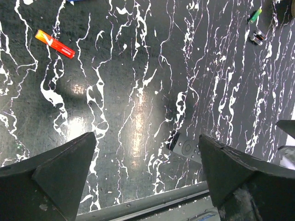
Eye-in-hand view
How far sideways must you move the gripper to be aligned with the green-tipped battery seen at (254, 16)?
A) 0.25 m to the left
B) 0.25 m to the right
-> B)
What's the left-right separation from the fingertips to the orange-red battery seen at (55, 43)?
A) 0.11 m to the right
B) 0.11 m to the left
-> B)
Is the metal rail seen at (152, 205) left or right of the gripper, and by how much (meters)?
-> 0.01 m to the right
